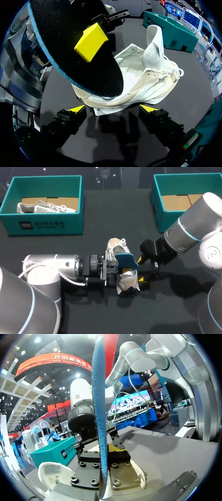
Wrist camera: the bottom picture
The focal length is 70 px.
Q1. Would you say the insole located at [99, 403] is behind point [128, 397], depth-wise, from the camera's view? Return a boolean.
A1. false

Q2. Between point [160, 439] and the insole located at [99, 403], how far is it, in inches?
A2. about 15.0 in

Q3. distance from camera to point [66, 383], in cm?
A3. about 474.7 cm

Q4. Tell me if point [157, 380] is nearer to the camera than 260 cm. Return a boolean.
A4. false

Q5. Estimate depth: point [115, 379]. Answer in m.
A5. about 0.521 m

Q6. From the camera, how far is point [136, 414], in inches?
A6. about 96.3 in

